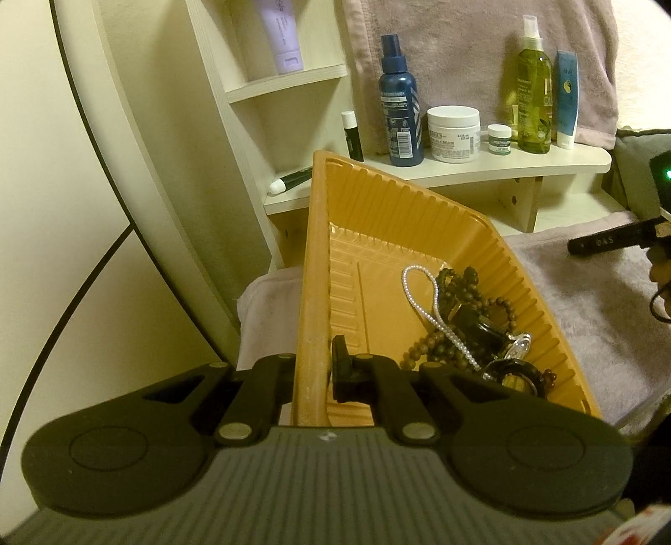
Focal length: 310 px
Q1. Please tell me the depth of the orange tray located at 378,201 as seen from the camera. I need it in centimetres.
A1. 30.1

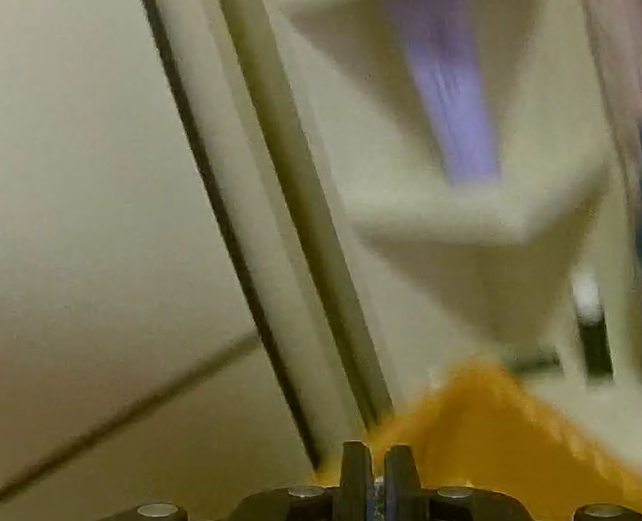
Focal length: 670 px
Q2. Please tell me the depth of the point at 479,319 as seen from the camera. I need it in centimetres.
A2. 45.3

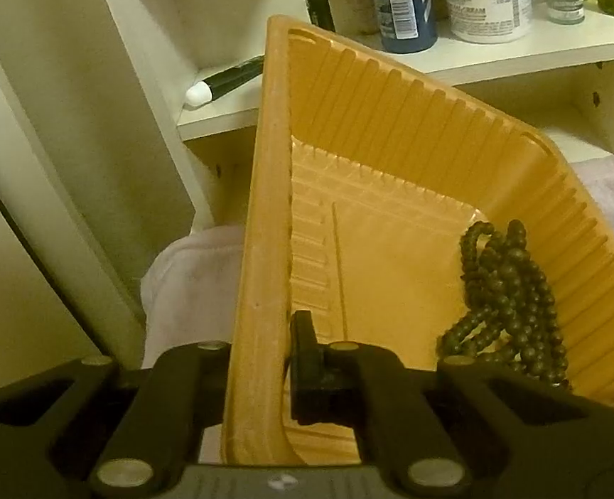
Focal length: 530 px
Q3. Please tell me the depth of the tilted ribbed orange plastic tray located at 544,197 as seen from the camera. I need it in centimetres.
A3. 30.9

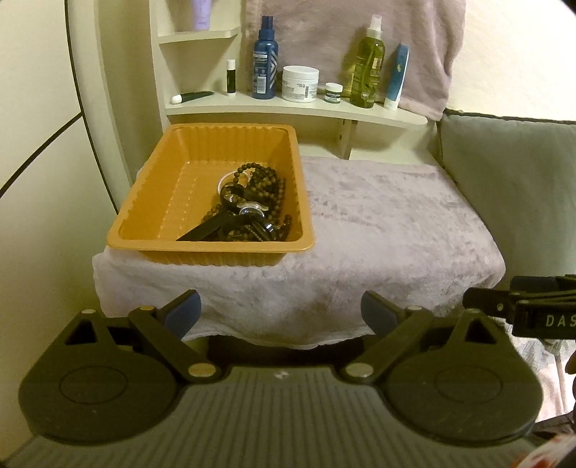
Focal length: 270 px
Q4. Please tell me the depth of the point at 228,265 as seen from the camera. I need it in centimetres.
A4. 29.7

